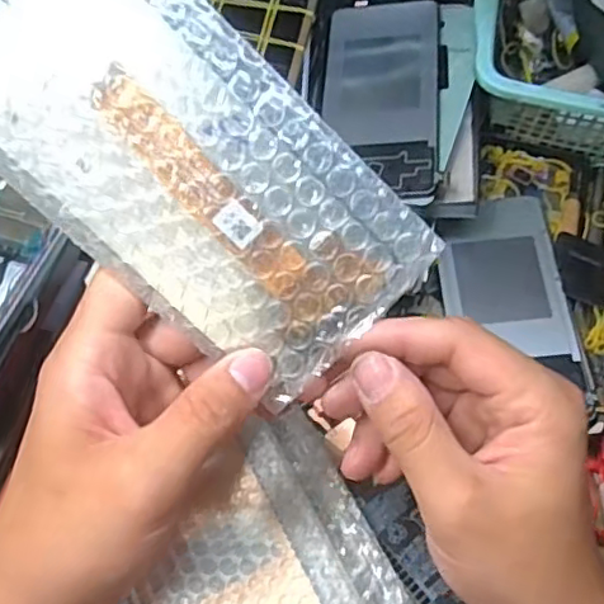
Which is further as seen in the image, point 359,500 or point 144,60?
point 359,500

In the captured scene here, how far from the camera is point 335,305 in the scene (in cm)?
26.0

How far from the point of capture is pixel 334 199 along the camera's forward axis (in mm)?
252

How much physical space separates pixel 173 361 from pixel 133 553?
0.074 meters

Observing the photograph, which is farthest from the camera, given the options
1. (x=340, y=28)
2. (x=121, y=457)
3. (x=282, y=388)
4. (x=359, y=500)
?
(x=340, y=28)

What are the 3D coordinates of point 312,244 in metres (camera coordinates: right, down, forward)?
(0.004, -0.020, 0.254)

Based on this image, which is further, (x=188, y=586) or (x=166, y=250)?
(x=188, y=586)

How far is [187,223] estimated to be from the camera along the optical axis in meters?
0.252

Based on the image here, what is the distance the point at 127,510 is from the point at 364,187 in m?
0.135

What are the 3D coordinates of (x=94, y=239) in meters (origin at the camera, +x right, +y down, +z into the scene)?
(-0.073, -0.022, 0.256)

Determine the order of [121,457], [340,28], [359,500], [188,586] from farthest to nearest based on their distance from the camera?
[340,28] → [359,500] → [188,586] → [121,457]

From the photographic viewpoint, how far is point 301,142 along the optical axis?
24.8cm

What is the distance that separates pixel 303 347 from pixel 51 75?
0.412ft

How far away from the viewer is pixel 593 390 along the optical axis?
0.358 meters

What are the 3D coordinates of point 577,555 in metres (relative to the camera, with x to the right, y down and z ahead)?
(0.097, 0.089, 0.241)

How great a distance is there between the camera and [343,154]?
250 millimetres

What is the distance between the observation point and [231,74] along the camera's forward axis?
242 millimetres

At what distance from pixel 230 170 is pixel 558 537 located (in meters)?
0.170

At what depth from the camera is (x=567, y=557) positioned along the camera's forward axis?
239 mm

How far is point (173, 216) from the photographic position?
0.251 meters

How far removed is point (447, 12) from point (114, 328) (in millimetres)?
319

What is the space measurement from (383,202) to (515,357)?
0.073 m
